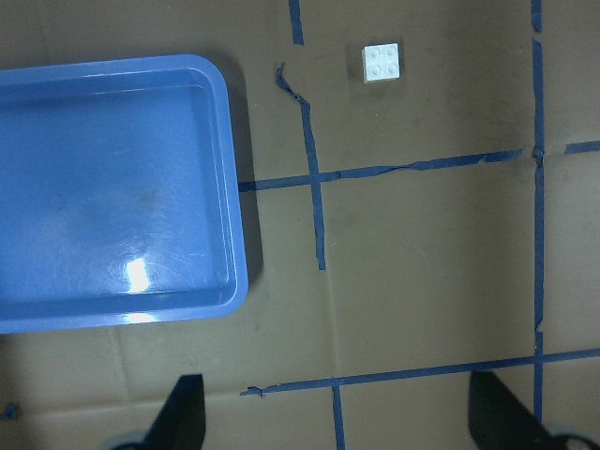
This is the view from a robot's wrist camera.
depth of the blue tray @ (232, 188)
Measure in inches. Close to 17.0 inches.
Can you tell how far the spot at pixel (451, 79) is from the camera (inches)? The depth is 17.5 inches.
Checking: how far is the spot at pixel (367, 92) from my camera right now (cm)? I'd estimate 44.6 centimetres.
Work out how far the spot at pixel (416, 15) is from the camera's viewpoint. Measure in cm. It's about 43.2 centimetres away.
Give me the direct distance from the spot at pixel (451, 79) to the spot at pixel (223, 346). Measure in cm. roughly 38.1 centimetres
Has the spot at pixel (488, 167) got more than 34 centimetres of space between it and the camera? Yes
